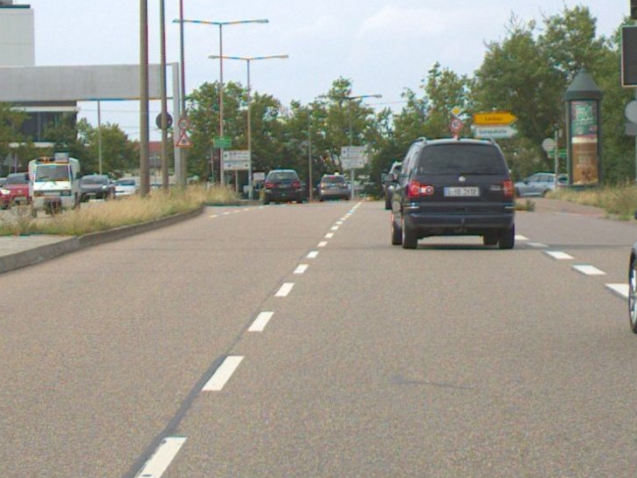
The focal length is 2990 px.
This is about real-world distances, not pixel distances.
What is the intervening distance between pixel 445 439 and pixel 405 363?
5677mm

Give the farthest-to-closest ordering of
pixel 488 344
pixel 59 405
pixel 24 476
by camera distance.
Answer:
pixel 488 344 → pixel 59 405 → pixel 24 476

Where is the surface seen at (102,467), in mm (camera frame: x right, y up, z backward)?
(-1021, -1078, -14210)

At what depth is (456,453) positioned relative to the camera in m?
14.9

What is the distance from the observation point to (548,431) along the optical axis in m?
16.1

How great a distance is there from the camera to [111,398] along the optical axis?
18.1 meters

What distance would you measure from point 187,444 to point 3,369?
5291 mm

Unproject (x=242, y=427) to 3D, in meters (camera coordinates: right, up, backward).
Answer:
(-0.41, -1.02, -16.24)

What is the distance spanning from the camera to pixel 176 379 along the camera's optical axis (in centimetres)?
1958

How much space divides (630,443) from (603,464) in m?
1.05

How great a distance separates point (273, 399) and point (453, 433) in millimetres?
2354

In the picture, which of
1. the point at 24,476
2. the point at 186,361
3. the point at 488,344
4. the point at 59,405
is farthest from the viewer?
the point at 488,344

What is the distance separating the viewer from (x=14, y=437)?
1567 centimetres

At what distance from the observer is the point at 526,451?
1500 cm

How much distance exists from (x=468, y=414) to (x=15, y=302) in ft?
41.9

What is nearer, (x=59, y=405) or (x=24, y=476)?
(x=24, y=476)

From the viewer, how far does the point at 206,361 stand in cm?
2137

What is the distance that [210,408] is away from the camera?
17462 mm

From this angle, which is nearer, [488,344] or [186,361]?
[186,361]

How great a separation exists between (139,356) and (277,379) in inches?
88.3

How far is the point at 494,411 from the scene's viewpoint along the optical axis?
679 inches

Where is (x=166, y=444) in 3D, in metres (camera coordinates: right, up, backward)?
(-0.77, -1.04, -15.27)
